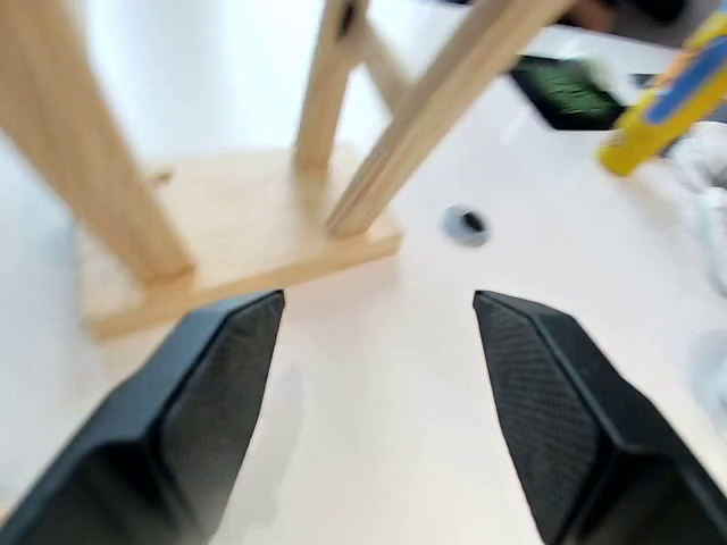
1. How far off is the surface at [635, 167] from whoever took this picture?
0.518 m
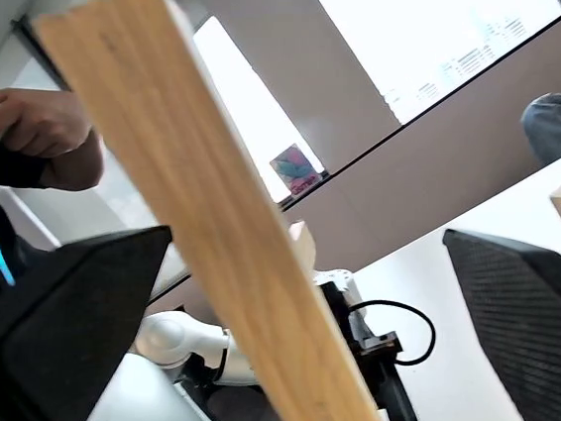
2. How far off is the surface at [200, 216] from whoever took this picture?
0.110 m
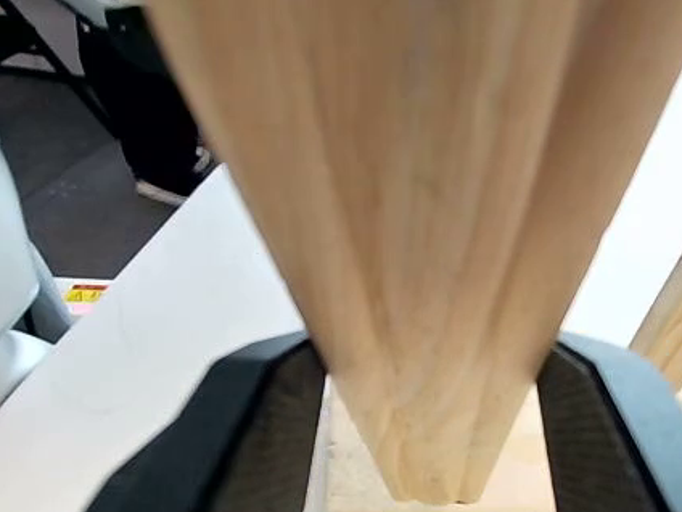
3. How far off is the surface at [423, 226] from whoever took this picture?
0.064 m
